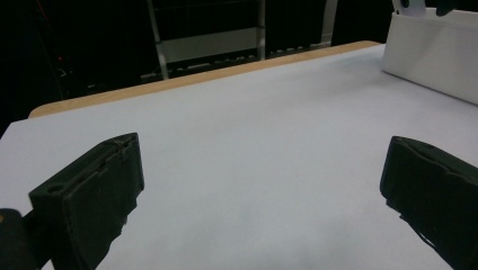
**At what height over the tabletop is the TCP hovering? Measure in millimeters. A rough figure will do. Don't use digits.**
Ninety-nine millimetres

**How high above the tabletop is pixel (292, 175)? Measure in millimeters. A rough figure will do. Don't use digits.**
Zero millimetres

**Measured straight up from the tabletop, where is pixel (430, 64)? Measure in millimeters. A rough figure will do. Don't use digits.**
Thirty-eight millimetres

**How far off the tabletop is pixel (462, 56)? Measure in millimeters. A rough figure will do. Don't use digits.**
Fifty-seven millimetres

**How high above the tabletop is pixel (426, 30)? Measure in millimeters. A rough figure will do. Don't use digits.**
Eighty-two millimetres

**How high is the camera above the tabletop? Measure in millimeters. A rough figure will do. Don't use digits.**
One hundred seventy millimetres

